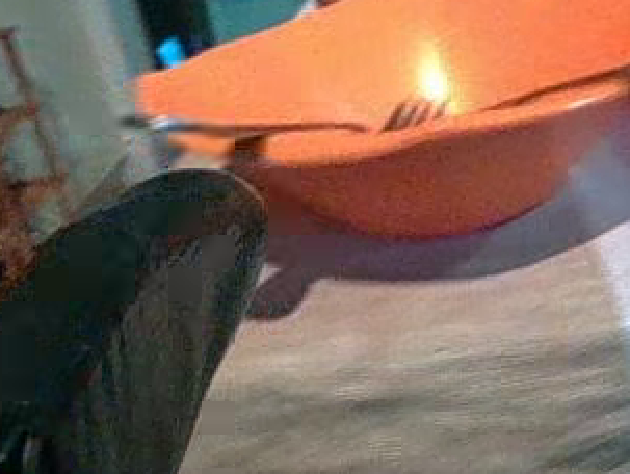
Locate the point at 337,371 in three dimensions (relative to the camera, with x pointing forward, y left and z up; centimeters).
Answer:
(23.5, -0.7, -3.6)

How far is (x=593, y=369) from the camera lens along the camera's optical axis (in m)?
0.220

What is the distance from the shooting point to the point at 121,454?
0.074 meters

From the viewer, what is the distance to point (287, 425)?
0.784 feet

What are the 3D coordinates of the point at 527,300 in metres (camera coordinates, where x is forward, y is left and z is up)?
(0.238, -0.061, -0.018)

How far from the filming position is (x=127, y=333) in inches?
2.85

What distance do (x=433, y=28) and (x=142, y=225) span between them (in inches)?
11.83

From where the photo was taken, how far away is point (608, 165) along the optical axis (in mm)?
296

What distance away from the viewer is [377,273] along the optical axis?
0.269 m

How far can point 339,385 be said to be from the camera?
0.233 m

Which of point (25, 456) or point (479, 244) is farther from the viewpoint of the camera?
point (479, 244)

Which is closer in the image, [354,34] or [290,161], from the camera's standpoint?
[290,161]

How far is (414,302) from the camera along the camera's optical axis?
0.822 feet

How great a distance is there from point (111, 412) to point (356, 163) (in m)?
0.152

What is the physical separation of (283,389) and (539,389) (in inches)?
2.71

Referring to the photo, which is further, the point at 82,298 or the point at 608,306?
the point at 608,306

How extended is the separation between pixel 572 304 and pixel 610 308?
0.011 meters

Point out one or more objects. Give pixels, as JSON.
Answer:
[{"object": "orange bowl", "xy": [435, 104]}, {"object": "fork", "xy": [581, 77]}]
